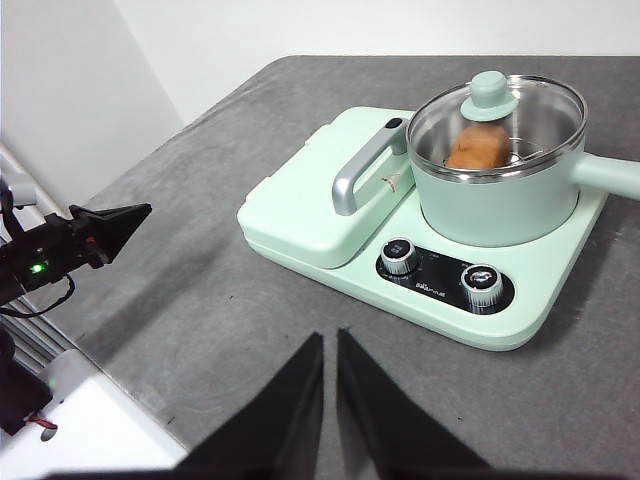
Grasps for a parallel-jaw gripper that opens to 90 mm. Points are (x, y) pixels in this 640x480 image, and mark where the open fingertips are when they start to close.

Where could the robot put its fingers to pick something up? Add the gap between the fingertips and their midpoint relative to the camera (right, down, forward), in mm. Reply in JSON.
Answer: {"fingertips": [[377, 240], [427, 280]], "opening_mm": 79, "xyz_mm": [72, 21, 444]}

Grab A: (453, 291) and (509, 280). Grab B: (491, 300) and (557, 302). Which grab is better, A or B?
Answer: A

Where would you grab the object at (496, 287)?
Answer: [[450, 290], [515, 286]]

